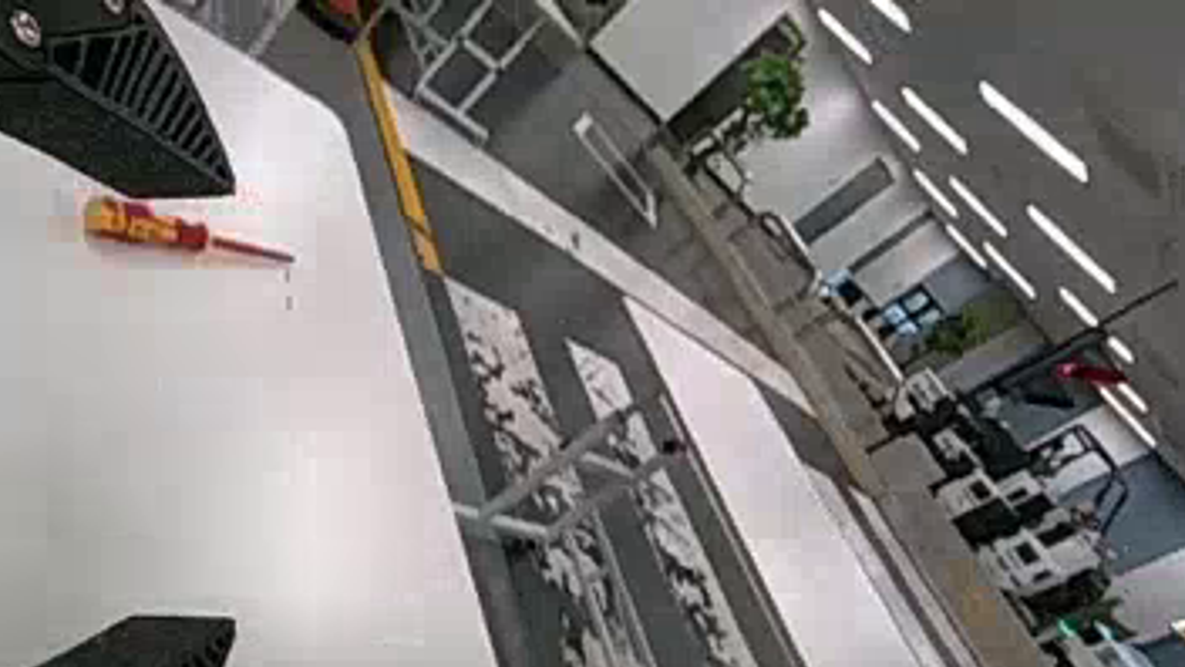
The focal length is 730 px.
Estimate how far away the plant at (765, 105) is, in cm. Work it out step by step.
Real size ≈ 84.0 cm
Opposite edges: (765, 55), (765, 136)
Size in pixels = 136 - 55 = 81 px
Distance from the camera = focal length × real size / size in pixels = 730 × 84.0 / 81 = 757.0 cm
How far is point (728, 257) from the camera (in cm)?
755.7
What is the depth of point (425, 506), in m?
0.633
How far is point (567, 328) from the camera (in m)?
3.272
